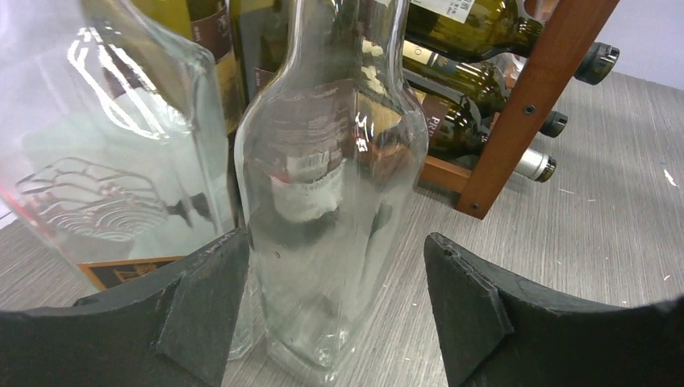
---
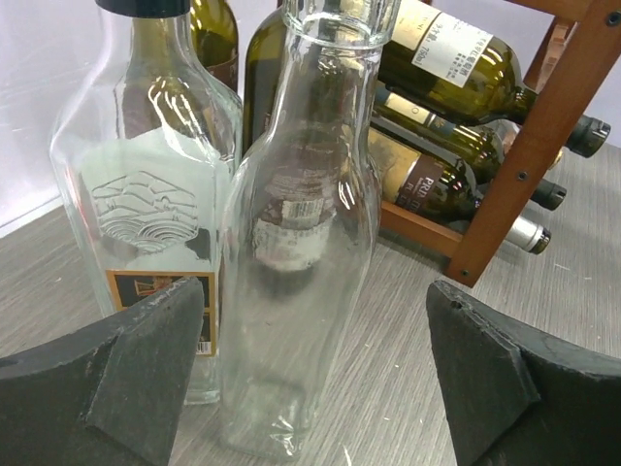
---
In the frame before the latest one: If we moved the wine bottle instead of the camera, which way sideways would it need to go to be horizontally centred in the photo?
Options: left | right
left
